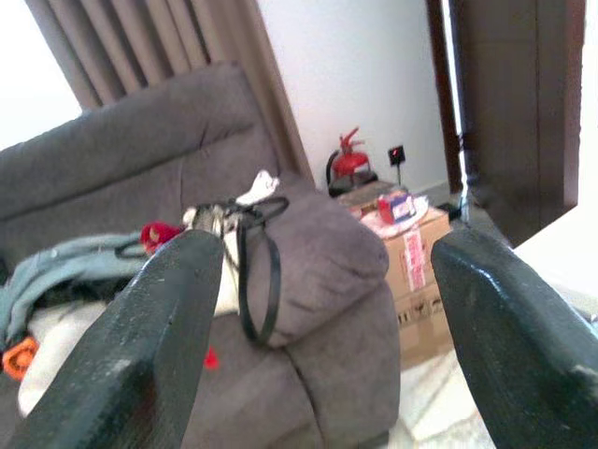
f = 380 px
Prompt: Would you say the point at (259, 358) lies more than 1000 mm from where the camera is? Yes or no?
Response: No

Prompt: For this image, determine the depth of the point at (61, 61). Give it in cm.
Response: 119.0

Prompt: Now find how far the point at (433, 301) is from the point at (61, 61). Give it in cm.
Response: 133.7

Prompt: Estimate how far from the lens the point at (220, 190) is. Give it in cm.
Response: 104.9

